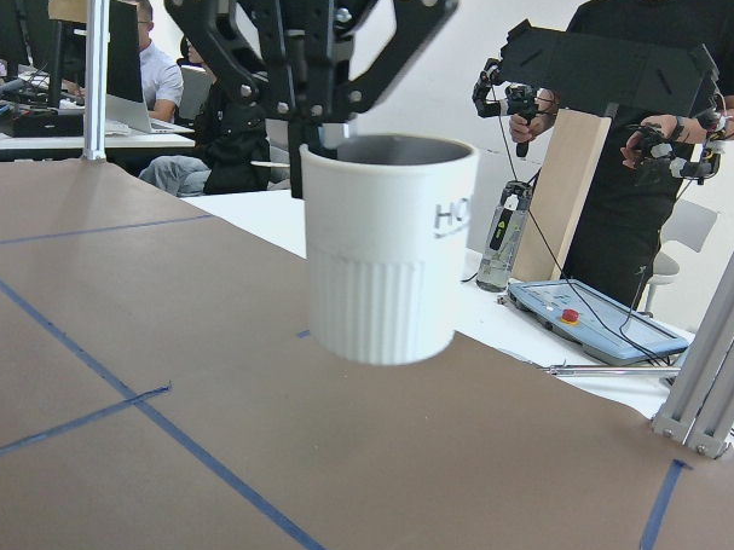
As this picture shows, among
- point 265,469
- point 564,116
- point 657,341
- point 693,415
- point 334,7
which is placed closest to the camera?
point 334,7

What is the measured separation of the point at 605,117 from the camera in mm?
1159

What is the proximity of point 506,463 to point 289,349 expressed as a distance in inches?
10.21

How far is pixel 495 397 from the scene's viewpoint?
2.015 ft

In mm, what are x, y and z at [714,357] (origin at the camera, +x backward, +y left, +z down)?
(-543, -338, 80)

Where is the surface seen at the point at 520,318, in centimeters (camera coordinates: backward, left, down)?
(-109.6, -30.1, 8.5)

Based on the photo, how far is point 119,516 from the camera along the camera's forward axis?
1.251 feet

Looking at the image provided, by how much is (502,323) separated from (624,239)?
0.702m

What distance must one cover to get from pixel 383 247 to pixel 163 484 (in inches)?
10.65

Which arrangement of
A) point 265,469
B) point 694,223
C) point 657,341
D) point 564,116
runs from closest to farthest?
point 265,469
point 657,341
point 564,116
point 694,223

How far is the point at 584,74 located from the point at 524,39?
0.158 meters

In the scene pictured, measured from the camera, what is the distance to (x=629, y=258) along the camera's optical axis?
1.568m

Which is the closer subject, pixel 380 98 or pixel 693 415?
pixel 380 98

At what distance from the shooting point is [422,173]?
0.871 feet

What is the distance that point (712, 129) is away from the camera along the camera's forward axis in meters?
1.107

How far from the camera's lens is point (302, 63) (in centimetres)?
28.2

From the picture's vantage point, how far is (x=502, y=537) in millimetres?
427

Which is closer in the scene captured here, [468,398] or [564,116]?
[468,398]

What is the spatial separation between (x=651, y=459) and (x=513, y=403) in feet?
0.464

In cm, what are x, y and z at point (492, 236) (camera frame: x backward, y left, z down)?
(-117.3, -26.4, -8.1)

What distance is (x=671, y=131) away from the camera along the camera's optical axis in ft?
4.377

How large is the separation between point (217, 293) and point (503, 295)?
0.670 meters

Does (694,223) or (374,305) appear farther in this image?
(694,223)
